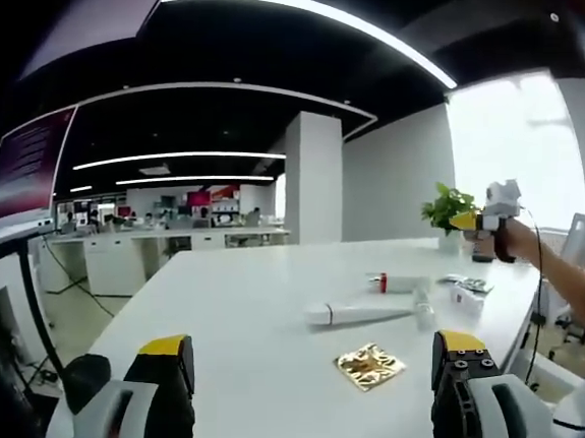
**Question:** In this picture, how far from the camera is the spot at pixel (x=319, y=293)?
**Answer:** approximately 46.1 centimeters

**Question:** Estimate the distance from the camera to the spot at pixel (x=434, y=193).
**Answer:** approximately 232.9 centimeters

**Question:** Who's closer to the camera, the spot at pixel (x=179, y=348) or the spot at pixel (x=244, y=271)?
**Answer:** the spot at pixel (x=179, y=348)

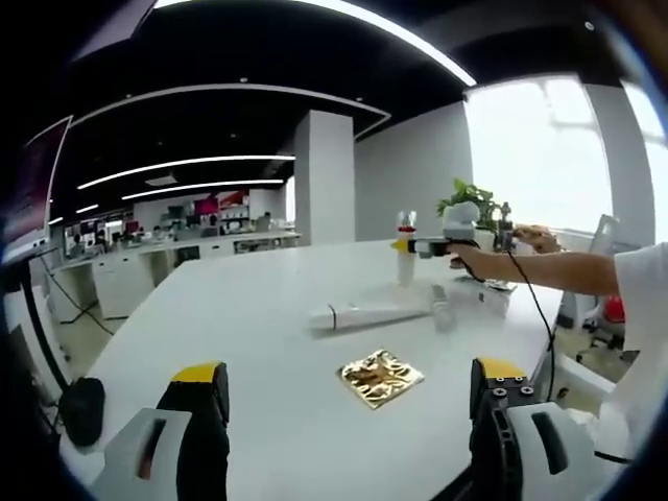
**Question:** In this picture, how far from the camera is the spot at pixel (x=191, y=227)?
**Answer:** approximately 405.9 centimeters

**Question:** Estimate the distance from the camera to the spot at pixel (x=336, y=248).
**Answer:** approximately 116.0 centimeters

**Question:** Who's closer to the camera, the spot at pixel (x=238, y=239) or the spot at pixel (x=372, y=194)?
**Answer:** the spot at pixel (x=238, y=239)

